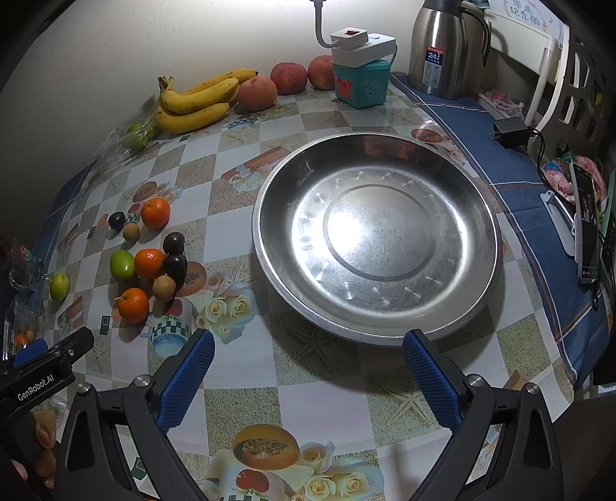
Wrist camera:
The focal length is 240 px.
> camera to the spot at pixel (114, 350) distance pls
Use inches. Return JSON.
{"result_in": 7.4}
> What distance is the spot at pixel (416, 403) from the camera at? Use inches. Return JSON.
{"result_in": 5.7}
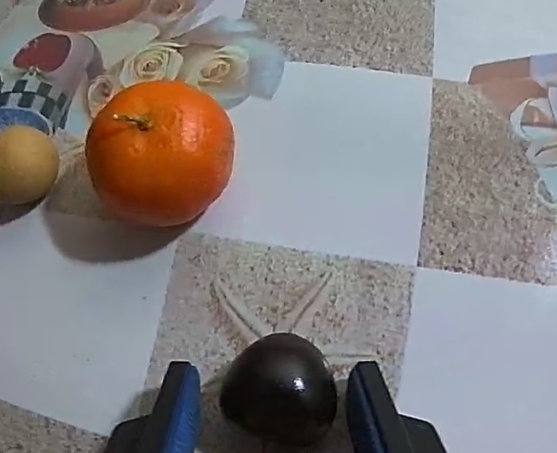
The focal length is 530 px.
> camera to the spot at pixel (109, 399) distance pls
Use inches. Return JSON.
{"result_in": 5.3}
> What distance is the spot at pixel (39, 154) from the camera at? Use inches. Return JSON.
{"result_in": 5.7}
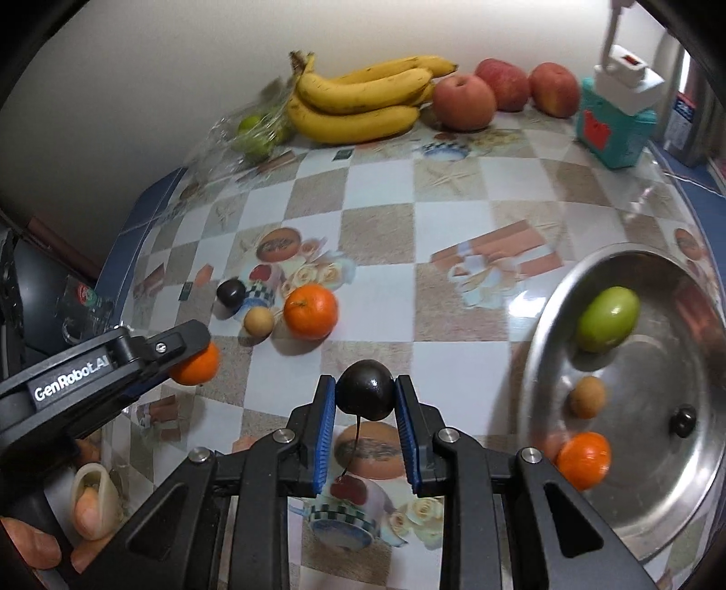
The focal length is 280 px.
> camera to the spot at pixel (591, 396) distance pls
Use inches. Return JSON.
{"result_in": 4.6}
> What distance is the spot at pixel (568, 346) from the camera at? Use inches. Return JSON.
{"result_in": 5.8}
